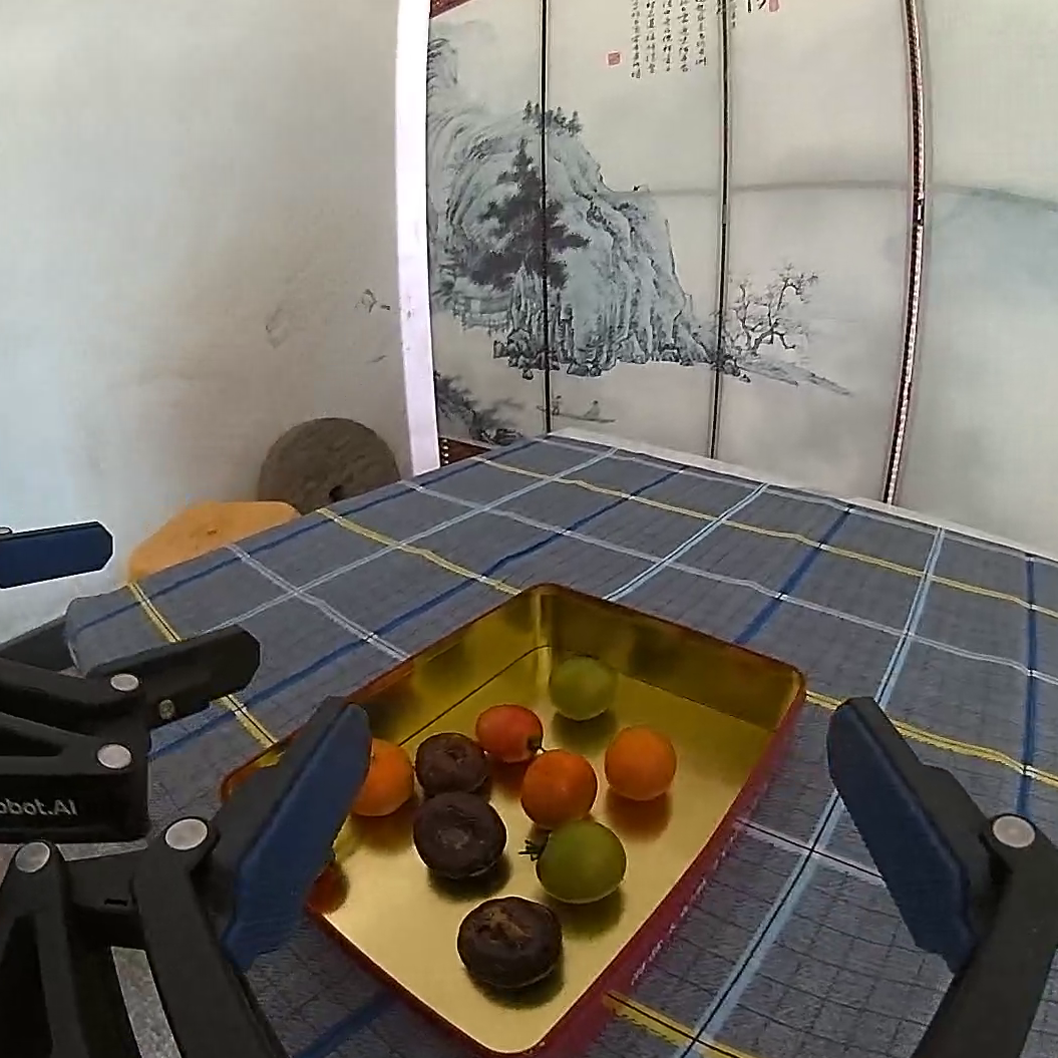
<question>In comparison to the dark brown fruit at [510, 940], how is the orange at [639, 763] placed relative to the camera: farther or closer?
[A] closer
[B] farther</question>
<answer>B</answer>
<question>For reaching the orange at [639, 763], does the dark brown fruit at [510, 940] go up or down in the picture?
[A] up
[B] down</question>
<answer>A</answer>
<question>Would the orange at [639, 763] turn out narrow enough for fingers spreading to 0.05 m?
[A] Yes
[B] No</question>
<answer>A</answer>
